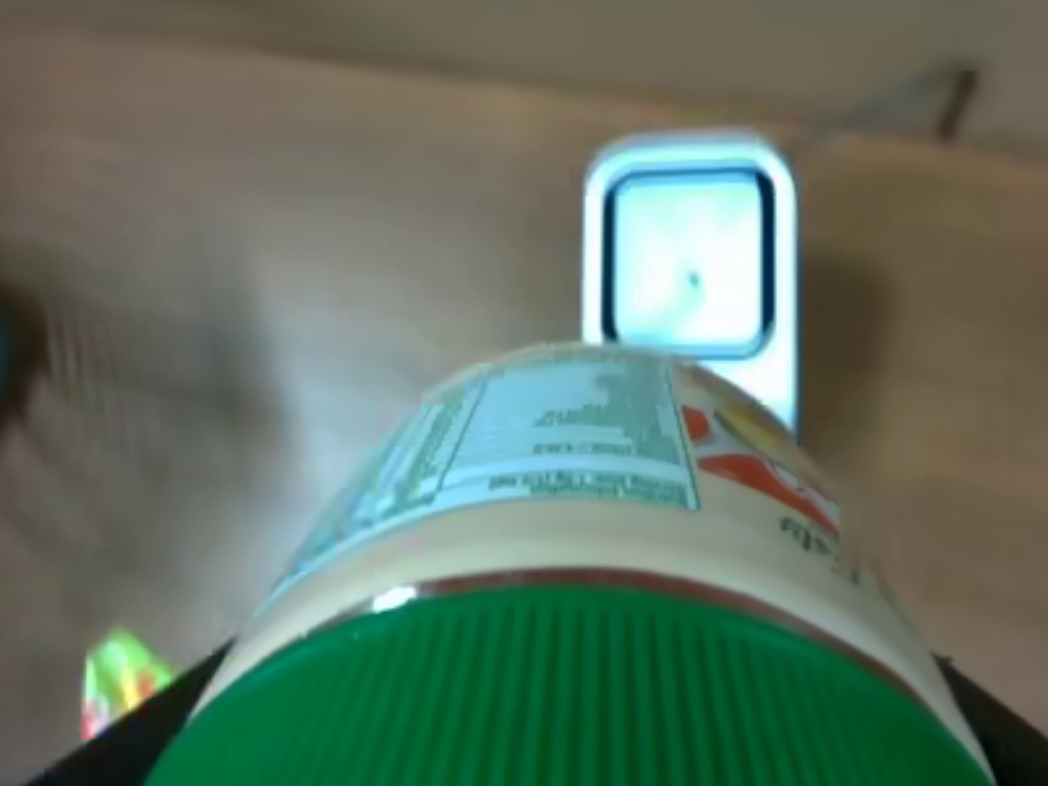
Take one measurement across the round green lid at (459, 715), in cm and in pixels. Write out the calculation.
Actual span ≈ 5.5 cm
Endpoints: (199, 715), (929, 715)
Apparent span = 929 - 199 = 730 px
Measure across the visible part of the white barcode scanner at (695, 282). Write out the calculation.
Actual span ≈ 8.7 cm
Endpoints: (584, 282), (795, 282)
Apparent span = 795 - 584 = 211 px
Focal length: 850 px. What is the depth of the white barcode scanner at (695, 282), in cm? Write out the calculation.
Depth = focal length × actual span / apparent span = 850 × 8.7 / 211 = 35.0 cm
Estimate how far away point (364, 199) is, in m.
0.493
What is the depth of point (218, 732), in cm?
6.1
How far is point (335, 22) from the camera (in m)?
0.516
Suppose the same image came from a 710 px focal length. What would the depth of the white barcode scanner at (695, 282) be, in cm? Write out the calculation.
Depth = focal length × actual span / apparent span = 710 × 8.7 / 211 = 29.3 cm
